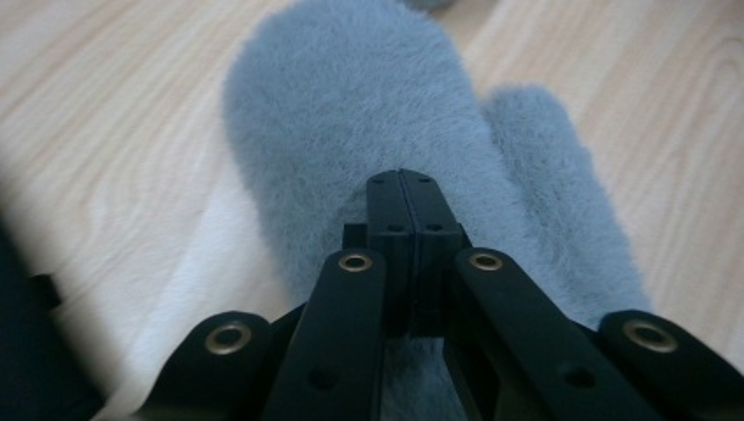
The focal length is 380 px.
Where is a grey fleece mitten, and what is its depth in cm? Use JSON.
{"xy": [351, 106], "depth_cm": 13.6}
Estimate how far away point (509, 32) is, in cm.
15.9
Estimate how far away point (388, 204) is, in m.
0.096
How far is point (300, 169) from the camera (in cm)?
12.6
